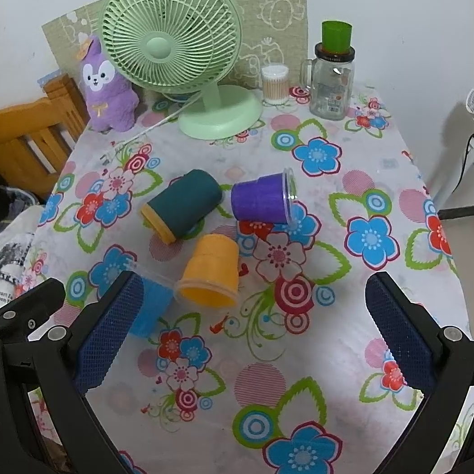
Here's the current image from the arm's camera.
To reach the purple plush toy, the orange cup at (x=209, y=281) would have to move horizontally in the image, toward the left.
Carrying the purple plush toy to the purple cup at (x=267, y=198) means a horizontal move to the right in the frame.
the depth move for the purple plush toy to reach the purple cup at (x=267, y=198), relative to the camera, is closer
In this picture, the purple cup at (x=267, y=198) is positioned, with respect to the green fan, to the right.
the on-screen vertical direction for getting the orange cup at (x=209, y=281) to the purple cup at (x=267, y=198) is up
In this shot, the vertical image direction of the green fan with respect to the purple cup at (x=267, y=198) is up.
the depth move for the purple plush toy to reach the orange cup at (x=209, y=281), relative to the camera, is closer
